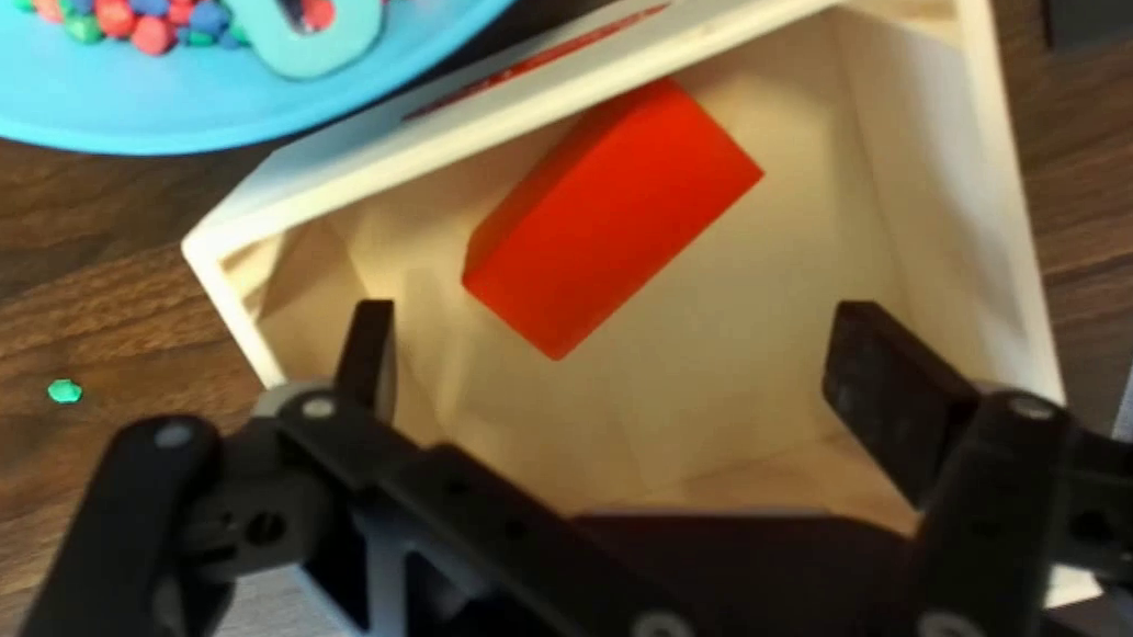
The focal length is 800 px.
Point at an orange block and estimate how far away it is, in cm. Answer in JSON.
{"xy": [644, 174], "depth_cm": 15.4}
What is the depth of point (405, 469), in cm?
9.4
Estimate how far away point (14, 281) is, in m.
0.218
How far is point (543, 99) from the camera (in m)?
0.118
